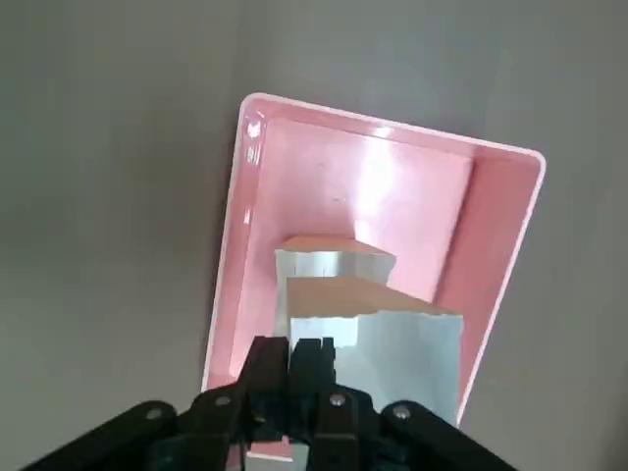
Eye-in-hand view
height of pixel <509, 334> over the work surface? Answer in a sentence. It's 0.0 centimetres up.
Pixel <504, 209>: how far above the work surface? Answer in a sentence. It's 7.0 centimetres up.
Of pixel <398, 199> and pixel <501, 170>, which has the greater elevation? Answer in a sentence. Pixel <501, 170> is higher.
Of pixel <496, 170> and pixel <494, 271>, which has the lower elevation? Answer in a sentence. Pixel <496, 170> is lower.
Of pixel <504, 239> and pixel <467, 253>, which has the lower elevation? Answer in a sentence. Pixel <467, 253> is lower.
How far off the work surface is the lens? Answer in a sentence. It's 39.8 centimetres up.
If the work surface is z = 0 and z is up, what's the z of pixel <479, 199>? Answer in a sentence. Its height is 2.6 centimetres.
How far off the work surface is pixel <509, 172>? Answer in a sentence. Its height is 6.3 centimetres.
